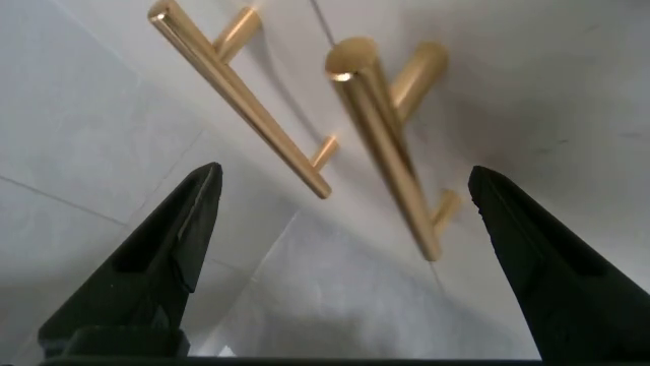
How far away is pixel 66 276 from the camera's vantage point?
57.4 centimetres

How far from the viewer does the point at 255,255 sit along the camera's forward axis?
2.877ft

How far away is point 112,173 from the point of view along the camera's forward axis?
0.551 m

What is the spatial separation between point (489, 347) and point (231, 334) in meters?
0.613

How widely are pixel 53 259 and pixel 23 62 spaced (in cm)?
31.6

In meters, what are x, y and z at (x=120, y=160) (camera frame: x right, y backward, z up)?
(-0.340, -0.551, 0.037)

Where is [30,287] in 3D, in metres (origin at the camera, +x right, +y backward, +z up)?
(-0.484, -0.545, -0.173)

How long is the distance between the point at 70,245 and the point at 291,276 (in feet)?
1.562

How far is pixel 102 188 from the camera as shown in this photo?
0.550 meters

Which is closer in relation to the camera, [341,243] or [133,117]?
[133,117]

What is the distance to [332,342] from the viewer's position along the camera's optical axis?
74.3cm

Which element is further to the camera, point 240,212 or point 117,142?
point 240,212

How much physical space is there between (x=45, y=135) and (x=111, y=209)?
15.7 centimetres

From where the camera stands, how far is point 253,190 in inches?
30.70

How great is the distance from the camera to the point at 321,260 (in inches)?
32.99

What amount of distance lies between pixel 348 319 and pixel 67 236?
1.863 feet

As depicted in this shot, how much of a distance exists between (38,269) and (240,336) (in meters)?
0.475

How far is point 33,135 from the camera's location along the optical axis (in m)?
0.462

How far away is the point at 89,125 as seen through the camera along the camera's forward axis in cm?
50.2

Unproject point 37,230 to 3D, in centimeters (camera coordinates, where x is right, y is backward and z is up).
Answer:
(-44.8, -51.4, -7.5)
